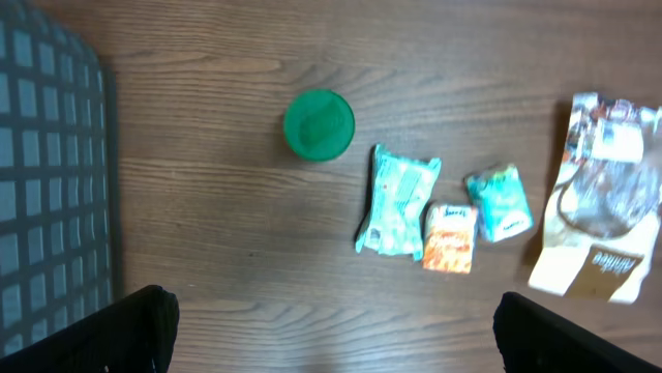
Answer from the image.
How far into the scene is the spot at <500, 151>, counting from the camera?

That's 39.3 centimeters.

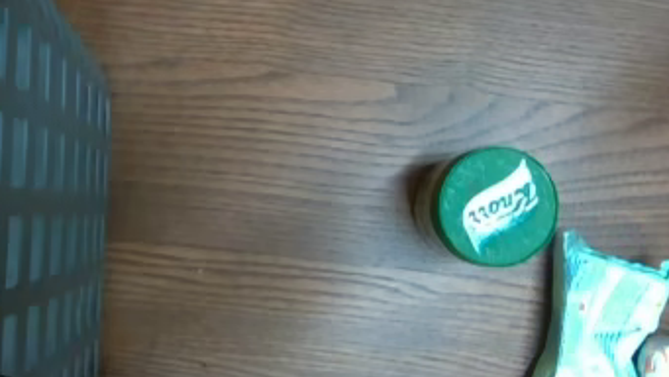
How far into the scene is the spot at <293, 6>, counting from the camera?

That's 42.8 centimeters.

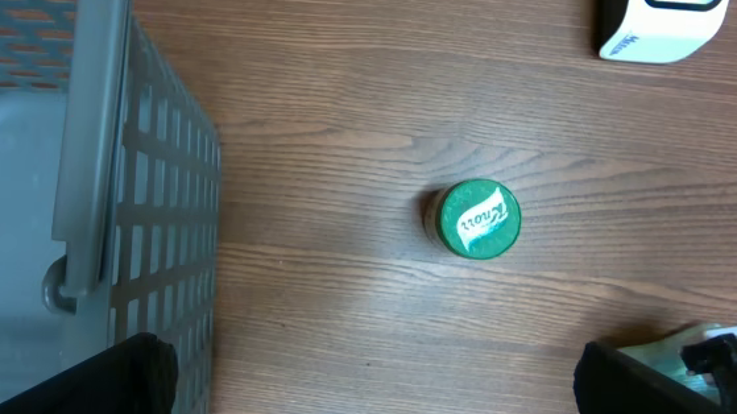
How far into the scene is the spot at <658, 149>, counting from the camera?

That's 43.3 centimeters.

